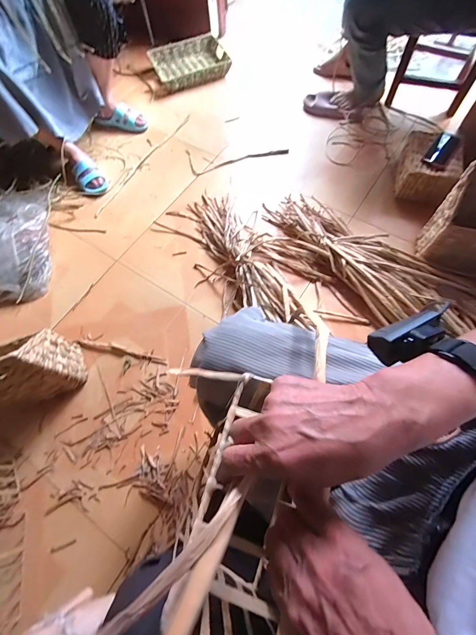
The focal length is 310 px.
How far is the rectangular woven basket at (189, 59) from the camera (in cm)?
144.5
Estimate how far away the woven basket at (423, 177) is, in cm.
107.4
